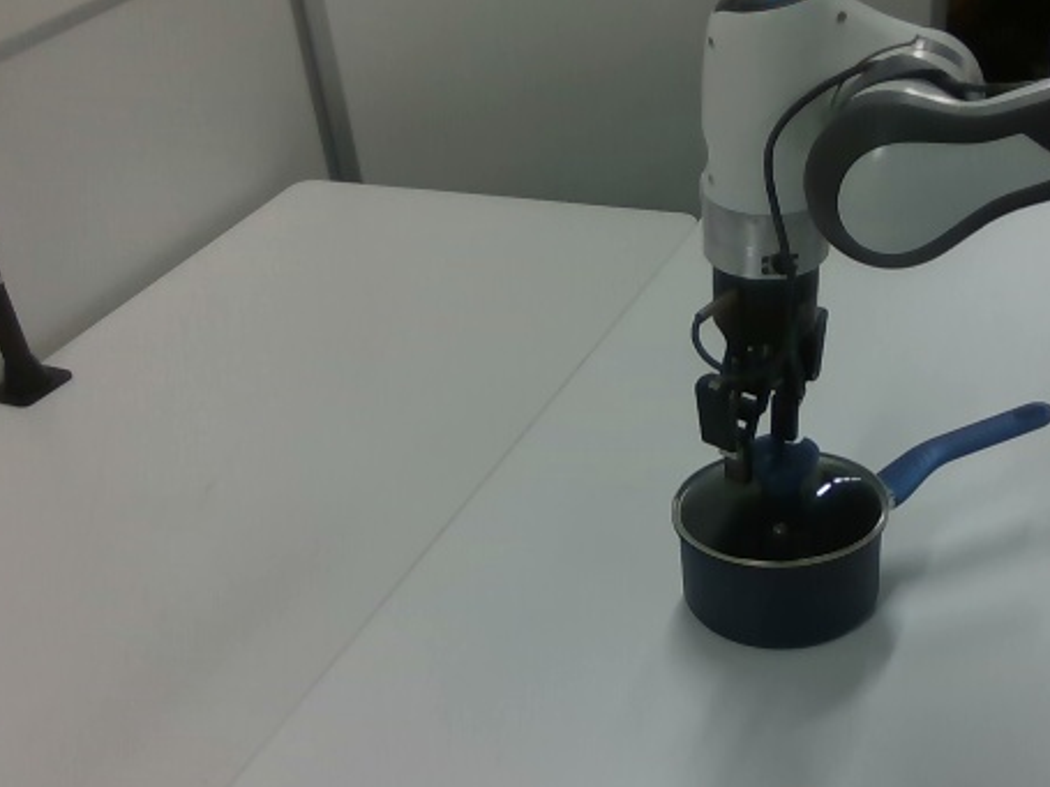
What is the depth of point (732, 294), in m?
0.957
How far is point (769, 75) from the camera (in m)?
0.844
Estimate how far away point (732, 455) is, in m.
1.031
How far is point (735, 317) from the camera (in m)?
0.965
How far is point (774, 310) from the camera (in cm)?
95.4
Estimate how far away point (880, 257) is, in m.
0.821
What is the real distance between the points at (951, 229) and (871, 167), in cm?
6.1
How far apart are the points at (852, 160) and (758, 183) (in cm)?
11.8
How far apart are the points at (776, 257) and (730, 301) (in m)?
0.055
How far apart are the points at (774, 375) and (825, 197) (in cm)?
21.1
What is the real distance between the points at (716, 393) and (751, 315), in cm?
5.9
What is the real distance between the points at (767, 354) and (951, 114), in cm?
26.2
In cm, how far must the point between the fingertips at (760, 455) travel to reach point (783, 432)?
3.1
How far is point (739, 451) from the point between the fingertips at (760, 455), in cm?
5.2
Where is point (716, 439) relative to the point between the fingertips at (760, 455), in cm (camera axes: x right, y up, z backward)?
-3.6, 0.8, 7.1
